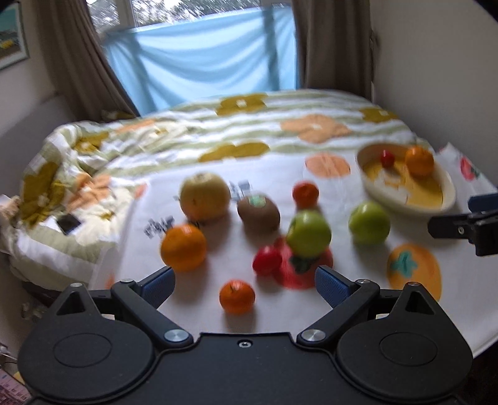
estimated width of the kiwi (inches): 1.9
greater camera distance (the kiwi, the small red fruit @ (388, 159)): small red fruit
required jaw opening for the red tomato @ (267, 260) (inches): 1.4
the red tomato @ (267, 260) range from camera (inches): 9.9
